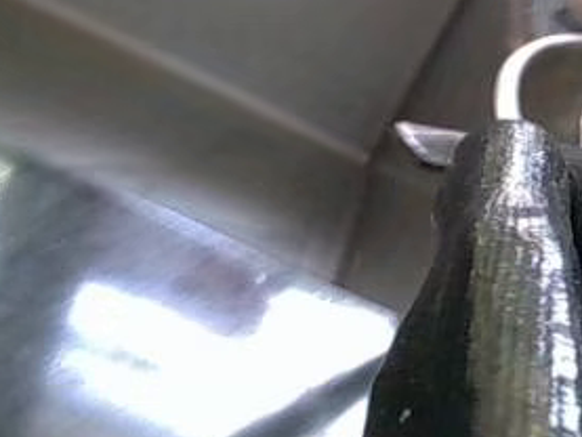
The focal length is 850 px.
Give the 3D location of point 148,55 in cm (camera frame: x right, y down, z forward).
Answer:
(-10.7, -12.5, 65.8)

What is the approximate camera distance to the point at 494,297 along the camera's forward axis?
0.060 meters

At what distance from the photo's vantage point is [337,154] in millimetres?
654

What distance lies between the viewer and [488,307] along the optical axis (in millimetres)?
60

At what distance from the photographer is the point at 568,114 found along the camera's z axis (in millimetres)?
252

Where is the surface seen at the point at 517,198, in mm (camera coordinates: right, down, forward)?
(19, -2, 69)

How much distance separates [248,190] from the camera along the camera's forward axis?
597 millimetres

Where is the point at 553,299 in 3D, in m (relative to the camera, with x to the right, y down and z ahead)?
(0.019, 0.006, 0.060)

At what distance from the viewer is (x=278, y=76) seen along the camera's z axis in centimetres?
64.5

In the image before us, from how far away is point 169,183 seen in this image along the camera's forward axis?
0.577 m

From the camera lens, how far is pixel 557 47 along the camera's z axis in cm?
24.0

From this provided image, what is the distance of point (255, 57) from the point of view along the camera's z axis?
64.0 cm
